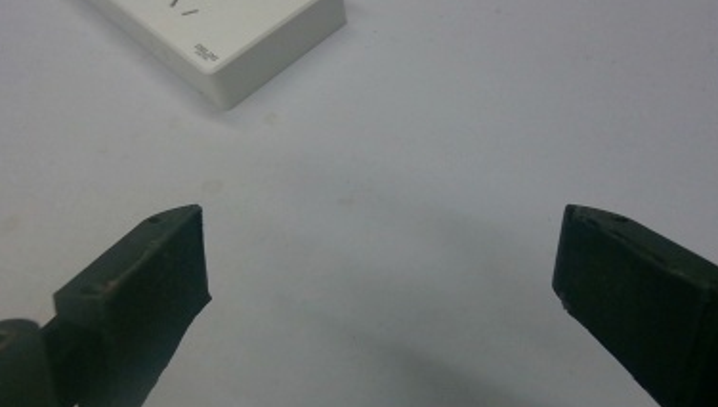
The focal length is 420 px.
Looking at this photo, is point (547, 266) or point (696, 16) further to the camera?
point (696, 16)

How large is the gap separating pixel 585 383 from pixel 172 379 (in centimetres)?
13.6

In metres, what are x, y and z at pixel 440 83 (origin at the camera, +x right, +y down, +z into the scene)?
(0.039, -0.058, 0.201)

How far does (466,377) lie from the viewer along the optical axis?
13.8cm

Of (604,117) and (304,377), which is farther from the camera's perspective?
(604,117)

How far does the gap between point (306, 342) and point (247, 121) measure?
0.349ft

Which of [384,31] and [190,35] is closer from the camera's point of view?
[190,35]

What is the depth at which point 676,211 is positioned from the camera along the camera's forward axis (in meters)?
0.16

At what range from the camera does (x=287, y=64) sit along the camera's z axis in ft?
0.68

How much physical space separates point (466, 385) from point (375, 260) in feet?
0.17

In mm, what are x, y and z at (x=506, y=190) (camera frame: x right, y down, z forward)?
(60, -5, 171)

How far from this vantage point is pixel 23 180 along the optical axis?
18.3 cm

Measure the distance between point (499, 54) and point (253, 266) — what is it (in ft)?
0.51

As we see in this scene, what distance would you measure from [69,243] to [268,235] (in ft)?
0.27

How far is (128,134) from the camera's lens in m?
0.19

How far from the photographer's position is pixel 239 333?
14.6cm

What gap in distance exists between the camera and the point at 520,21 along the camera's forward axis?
219mm

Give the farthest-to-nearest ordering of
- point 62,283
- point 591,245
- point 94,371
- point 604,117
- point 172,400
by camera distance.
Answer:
point 604,117, point 62,283, point 172,400, point 591,245, point 94,371

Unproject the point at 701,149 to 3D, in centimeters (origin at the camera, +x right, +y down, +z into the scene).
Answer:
(14.2, -2.2, 17.7)

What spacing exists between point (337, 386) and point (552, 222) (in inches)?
3.99

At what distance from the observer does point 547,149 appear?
180mm

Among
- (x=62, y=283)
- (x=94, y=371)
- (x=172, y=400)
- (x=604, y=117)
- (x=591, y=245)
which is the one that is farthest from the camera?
(x=604, y=117)

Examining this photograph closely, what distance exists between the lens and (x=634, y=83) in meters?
0.20
